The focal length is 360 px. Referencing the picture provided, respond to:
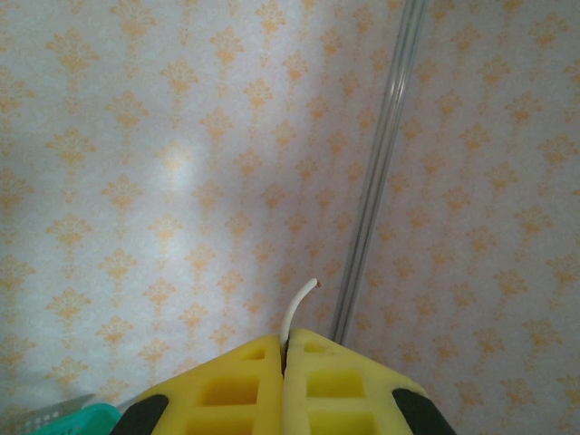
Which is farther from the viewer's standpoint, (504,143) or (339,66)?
(339,66)

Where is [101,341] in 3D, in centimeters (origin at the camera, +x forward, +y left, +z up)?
(60.0, 31.3, -20.8)

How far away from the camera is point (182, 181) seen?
599 millimetres

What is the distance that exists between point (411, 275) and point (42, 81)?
758 millimetres

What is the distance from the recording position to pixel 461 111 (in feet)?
2.319

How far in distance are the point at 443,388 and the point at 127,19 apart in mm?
882

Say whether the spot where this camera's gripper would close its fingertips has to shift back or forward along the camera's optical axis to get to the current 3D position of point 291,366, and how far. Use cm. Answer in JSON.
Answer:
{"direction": "back", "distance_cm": 2.2}

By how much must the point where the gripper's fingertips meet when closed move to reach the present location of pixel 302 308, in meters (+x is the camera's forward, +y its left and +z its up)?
(0.786, -0.040, -0.188)

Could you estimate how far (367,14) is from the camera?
71.2 centimetres

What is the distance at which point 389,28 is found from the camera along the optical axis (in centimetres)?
75.8

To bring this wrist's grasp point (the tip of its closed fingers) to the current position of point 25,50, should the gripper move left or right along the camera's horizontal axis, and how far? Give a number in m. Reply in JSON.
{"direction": "left", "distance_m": 0.318}

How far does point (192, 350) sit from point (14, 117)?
50.5cm

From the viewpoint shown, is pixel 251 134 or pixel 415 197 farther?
pixel 415 197

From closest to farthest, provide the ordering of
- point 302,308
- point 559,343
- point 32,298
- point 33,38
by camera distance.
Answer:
point 33,38 < point 32,298 < point 559,343 < point 302,308

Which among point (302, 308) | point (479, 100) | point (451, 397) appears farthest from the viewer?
point (302, 308)

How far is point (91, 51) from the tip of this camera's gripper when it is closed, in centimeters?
52.3

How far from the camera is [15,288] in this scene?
19.75 inches

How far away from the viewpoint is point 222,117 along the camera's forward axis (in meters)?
0.606

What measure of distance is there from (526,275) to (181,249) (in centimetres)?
61.5

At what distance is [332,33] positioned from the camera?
680 mm

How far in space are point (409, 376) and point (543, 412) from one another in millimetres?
262

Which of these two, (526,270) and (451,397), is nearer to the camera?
(526,270)

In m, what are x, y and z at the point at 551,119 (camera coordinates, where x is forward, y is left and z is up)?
(0.590, -0.444, 0.166)

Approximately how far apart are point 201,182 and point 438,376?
63.7 cm

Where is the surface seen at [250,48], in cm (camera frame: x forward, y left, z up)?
(59.6, 5.9, 28.5)

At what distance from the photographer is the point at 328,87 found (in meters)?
0.715

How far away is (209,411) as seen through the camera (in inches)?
2.37
